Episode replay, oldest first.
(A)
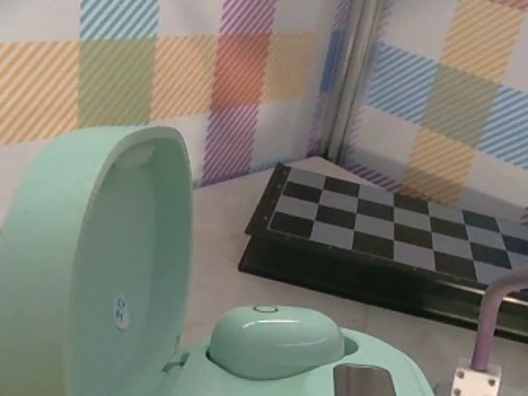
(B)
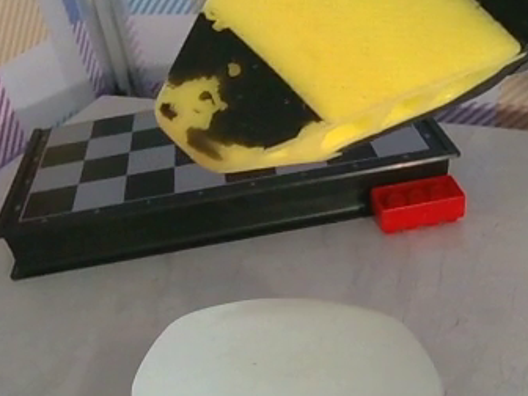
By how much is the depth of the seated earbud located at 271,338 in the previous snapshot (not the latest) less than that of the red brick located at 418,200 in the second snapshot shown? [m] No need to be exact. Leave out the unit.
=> 0.37
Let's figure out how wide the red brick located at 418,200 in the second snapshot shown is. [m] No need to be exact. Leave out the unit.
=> 0.04
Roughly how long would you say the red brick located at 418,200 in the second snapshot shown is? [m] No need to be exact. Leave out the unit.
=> 0.07
